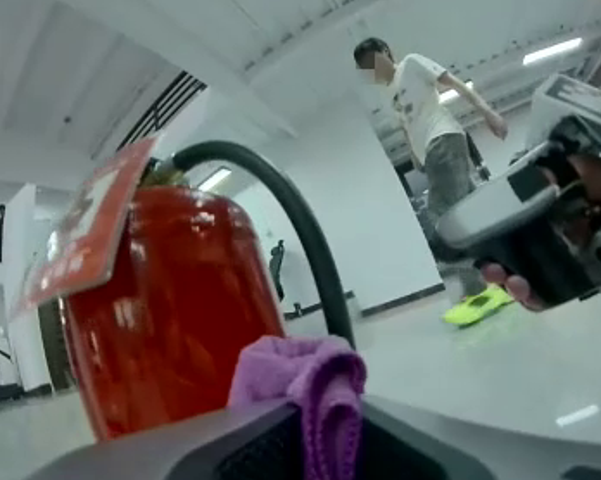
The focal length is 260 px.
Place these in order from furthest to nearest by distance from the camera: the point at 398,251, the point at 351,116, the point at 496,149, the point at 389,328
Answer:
the point at 496,149, the point at 351,116, the point at 398,251, the point at 389,328

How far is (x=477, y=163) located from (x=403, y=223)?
3.112 meters

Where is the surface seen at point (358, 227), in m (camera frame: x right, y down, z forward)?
(0.719, -0.169, 3.197)

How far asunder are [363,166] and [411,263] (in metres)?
1.374

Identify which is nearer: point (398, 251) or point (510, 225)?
point (510, 225)

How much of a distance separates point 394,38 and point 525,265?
11.802 ft

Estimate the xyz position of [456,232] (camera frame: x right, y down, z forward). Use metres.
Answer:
(0.091, -0.006, 0.137)

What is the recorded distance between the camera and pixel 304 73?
9.318ft

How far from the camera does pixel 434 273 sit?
2.739 meters

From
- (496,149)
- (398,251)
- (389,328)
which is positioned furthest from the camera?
(496,149)

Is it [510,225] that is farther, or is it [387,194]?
[387,194]

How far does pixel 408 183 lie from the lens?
5312 mm

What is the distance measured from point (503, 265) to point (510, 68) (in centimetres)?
507.7

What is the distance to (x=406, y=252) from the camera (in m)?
2.908

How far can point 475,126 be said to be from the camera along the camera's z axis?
448.0cm

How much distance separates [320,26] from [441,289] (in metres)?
3.027

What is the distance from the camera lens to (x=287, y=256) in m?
3.567

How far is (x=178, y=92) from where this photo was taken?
3.297 metres

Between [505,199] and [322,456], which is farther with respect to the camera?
[505,199]

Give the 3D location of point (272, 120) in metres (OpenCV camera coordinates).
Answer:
(-0.362, -1.485, 3.108)

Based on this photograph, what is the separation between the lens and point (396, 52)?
2.823 meters

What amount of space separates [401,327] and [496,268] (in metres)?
1.690

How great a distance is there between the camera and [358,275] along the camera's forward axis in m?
3.112
